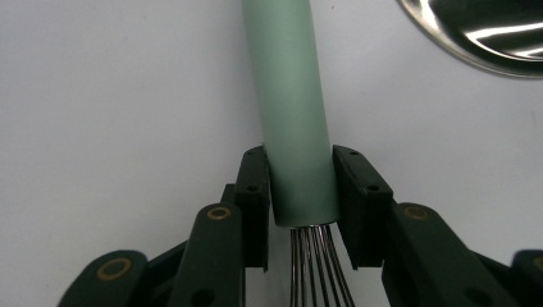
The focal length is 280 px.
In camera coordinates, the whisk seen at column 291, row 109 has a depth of 82 millimeters.
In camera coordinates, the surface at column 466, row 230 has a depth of 128 millimeters.
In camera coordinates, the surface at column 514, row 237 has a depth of 130 millimeters.
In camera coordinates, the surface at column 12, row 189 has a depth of 114 millimeters.
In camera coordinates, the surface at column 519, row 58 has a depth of 139 millimeters.
